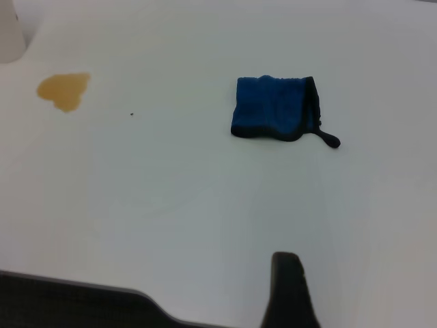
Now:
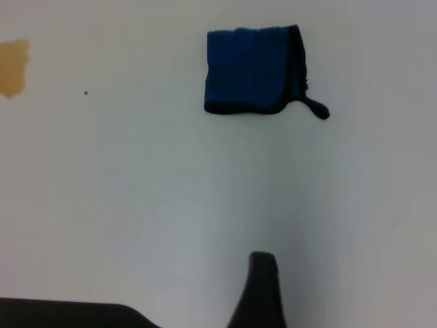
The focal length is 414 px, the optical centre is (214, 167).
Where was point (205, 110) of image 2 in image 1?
[232, 134]
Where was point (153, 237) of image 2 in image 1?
[174, 230]
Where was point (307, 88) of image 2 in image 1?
[320, 124]
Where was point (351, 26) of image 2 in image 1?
[357, 86]
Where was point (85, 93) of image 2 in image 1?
[131, 114]
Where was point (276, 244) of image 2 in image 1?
[290, 247]
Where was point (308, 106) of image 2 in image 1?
[321, 138]
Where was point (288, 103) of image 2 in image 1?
[303, 134]
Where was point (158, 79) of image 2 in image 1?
[193, 109]
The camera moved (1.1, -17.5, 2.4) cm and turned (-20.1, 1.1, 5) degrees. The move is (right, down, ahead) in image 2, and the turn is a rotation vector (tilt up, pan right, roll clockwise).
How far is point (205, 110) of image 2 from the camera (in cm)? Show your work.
Match in image 1: (232, 134)
Lens distortion: small
Without the rotation = (232, 134) rotated by (20.1, -1.1, -5) degrees = (215, -24)
Disparity in y = -24 - 110 = -134 px
Pixels from centre = -24 - 167 = -191 px
Depth = (focal length * move down - pixels from centre * move ahead) / disparity = (414 * (-17.5) - (-191) * 2.4) / (-134) = (-7245 - (-458.4)) / (-134) = -6786.6 / (-134) = 50.6 cm
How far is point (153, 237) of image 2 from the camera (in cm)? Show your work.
Match in image 1: (174, 230)
Lens distortion: small
Without the rotation = (174, 230) rotated by (20.1, -1.1, -5) degrees = (165, 87)
Disparity in y = 87 - 237 = -150 px
Pixels from centre = 87 - 167 = -80 px
Depth = (focal length * move down - pixels from centre * move ahead) / disparity = (414 * (-17.5) - (-80) * 2.4) / (-150) = (-7245 - (-192)) / (-150) = -7053 / (-150) = 47.0 cm
